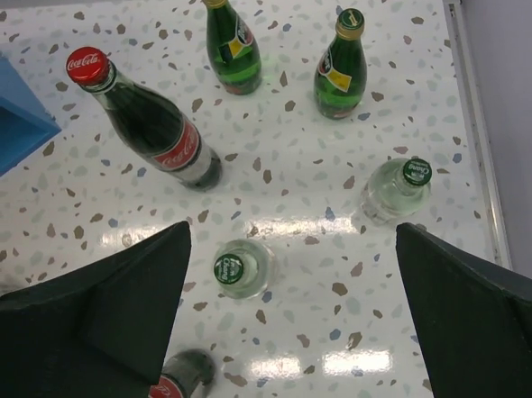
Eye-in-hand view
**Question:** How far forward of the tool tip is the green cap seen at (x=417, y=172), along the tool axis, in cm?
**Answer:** Roughly 14.0 cm

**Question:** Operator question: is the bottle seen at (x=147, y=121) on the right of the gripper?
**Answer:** No

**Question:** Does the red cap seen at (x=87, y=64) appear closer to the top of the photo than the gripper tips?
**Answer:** Yes

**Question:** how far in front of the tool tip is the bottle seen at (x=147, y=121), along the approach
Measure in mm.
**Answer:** Roughly 155 mm

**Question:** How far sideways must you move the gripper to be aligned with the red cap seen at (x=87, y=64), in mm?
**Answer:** Left 138 mm

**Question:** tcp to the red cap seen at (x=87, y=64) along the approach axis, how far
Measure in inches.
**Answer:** Roughly 5.2 in

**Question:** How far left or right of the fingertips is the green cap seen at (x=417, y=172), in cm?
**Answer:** Right 11.5 cm

